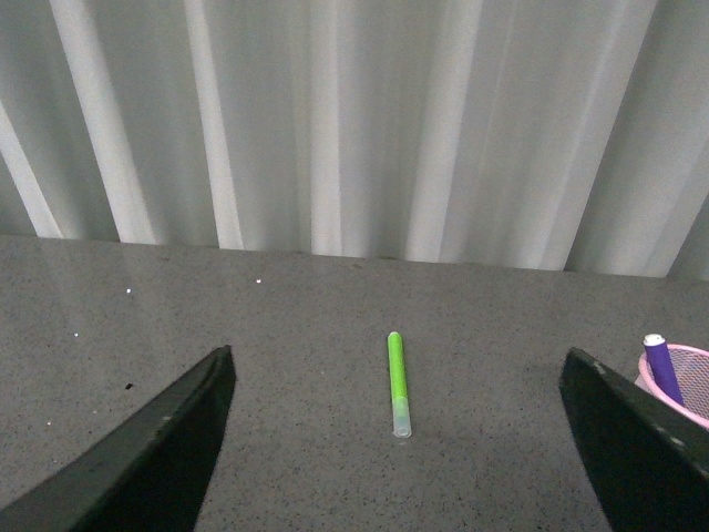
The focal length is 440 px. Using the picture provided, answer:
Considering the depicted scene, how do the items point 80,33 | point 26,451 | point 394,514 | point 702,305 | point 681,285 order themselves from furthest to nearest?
point 681,285 → point 702,305 → point 80,33 → point 26,451 → point 394,514

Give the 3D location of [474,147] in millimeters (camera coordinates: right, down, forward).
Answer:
(159, -165, 585)

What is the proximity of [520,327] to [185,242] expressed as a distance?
1.722ft

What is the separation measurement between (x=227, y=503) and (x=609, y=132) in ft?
1.988

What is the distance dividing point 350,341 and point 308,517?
20.7 cm

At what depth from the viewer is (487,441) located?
40.2 centimetres

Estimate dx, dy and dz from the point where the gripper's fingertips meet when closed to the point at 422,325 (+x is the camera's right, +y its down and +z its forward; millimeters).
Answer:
(74, 43, 437)

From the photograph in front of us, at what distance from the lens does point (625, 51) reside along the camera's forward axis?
0.507 meters

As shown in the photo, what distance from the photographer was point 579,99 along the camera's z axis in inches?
21.10

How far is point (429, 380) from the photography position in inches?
18.23

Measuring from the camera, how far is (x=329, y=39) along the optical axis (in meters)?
0.504

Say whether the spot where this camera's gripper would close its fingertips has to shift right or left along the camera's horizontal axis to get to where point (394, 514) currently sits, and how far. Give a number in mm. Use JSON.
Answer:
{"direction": "right", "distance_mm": 22}

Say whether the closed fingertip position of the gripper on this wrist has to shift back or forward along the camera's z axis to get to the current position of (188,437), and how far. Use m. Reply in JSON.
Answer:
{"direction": "back", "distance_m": 0.024}

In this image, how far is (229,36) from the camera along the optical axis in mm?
519

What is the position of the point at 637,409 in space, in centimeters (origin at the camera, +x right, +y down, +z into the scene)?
(5.0, 2.4, 7.7)

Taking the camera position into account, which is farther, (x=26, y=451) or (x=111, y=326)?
(x=111, y=326)

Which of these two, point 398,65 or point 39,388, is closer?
point 39,388

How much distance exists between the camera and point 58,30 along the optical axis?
1.720 ft

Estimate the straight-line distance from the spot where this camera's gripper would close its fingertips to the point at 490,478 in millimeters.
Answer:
327

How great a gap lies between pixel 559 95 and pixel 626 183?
175 millimetres

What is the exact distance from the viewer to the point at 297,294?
58.8 cm

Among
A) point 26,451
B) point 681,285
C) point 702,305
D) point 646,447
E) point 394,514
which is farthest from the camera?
point 681,285

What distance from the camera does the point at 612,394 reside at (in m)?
0.082

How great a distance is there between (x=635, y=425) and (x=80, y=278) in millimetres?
671

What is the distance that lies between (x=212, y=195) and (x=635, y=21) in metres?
0.565

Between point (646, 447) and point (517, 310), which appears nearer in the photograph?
point (646, 447)

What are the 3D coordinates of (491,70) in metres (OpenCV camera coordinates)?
(0.167, -0.246, 0.535)
